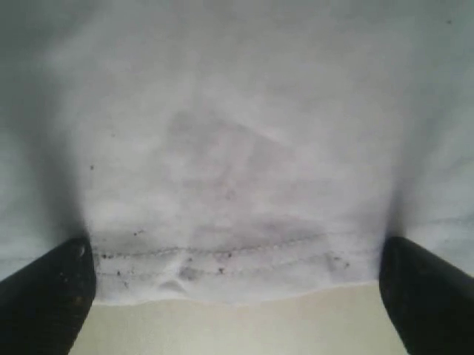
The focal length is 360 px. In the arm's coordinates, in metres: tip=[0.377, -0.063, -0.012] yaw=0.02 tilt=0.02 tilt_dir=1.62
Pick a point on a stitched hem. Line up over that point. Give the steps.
Stitched hem: at (223, 259)
Going straight down, the gripper lands at: (240, 262)
Error right in the picture ≈ -0.006 m
Error up in the picture ≈ 0.001 m
Picture right, in the arm's axes = (cos(yaw), sin(yaw)) = (cos(0.02), sin(0.02)) = (1.000, 0.020)
Picture up, in the arm's axes = (-sin(yaw), cos(yaw)) = (-0.020, 1.000)
Move = error right · picture right + error up · picture up = -0.006 · (1.000, 0.020) + 0.001 · (-0.020, 1.000) = (-0.006, 0.001) m
Target = tip + move = (0.377, -0.063) + (-0.006, 0.001) = (0.371, -0.062) m
Length of the move = √((-0.006)² + 0.001²) = 0.006 m
Lined up to begin with (within 0.02 m)? 0.006 < 0.02, so yes
